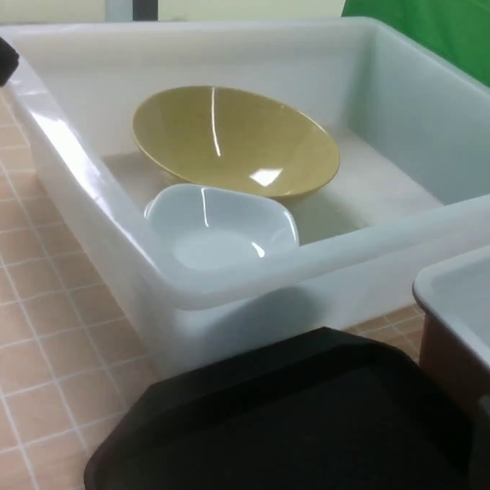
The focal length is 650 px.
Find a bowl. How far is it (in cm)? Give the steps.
Pixel: (222, 136)
Endpoints: (133, 120), (339, 160)
Apparent size = √((339 − 133)² + (160 − 120)²) = 210 px
True size ≈ 22.6 cm
Depth = focal length × true size / apparent size = 650 × 22.6 / 210 = 70.0 cm
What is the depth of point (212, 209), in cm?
57.4
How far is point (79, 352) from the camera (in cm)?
53.7
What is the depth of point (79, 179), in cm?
47.7
